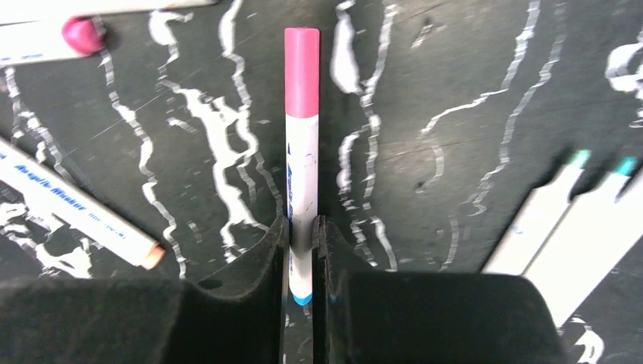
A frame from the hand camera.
Determine the physical width of the pink cap at [300, 37]. No need to be exact.
Roughly 0.01 m

What's your best estimate of how long the pink cap at [300, 37] is? No need to be exact.
Roughly 0.03 m

